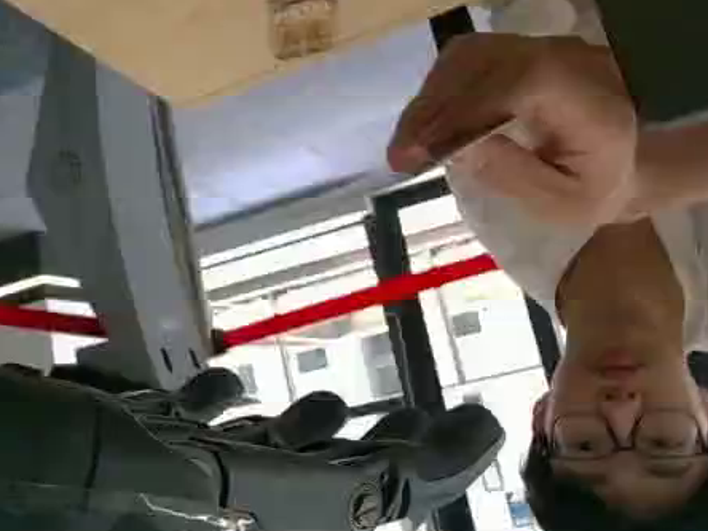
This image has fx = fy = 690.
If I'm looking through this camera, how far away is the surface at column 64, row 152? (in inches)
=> 52.7
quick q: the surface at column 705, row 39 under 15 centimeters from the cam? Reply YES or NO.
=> NO.
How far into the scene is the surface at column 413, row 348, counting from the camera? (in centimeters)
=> 350.6
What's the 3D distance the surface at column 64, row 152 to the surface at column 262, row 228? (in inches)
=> 89.2
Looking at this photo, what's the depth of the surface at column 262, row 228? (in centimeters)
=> 360.1
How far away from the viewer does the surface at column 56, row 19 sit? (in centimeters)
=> 49.9
